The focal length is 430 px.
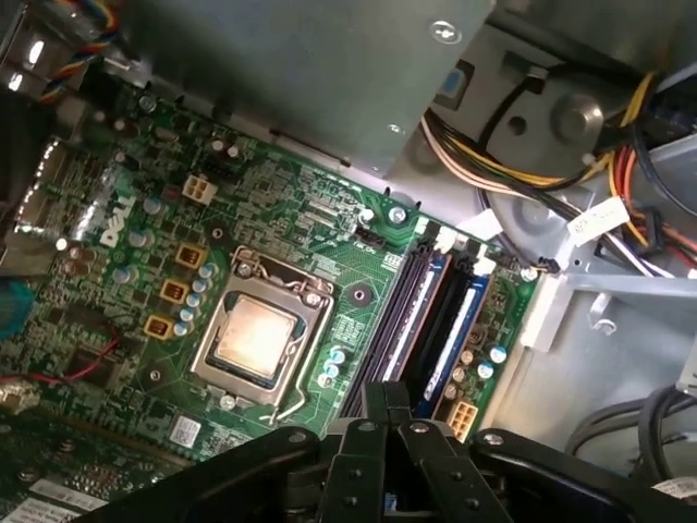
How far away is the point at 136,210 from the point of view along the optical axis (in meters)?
0.206

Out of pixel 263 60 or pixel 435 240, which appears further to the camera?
pixel 435 240

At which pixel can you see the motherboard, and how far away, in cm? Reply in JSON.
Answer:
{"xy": [130, 272], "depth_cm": 20.0}

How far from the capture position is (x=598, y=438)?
0.771ft

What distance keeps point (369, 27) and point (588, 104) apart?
18.6cm

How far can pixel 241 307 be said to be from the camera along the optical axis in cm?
20.4

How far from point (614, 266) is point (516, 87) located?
10.6cm

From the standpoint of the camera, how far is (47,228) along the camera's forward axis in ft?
0.668

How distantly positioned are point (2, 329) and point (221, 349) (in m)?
0.100

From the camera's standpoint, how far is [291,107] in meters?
0.171

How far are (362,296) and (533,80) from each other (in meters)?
0.145

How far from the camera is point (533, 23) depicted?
0.703ft

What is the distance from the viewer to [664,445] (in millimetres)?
238

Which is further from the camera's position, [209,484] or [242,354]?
[242,354]

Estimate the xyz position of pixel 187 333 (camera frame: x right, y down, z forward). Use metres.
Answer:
(-0.078, 0.033, 0.206)

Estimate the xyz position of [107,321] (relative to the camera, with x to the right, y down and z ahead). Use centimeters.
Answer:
(-11.5, 2.6, 20.2)

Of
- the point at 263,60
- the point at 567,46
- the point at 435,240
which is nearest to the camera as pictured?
the point at 263,60

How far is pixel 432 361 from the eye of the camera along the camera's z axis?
0.197 metres
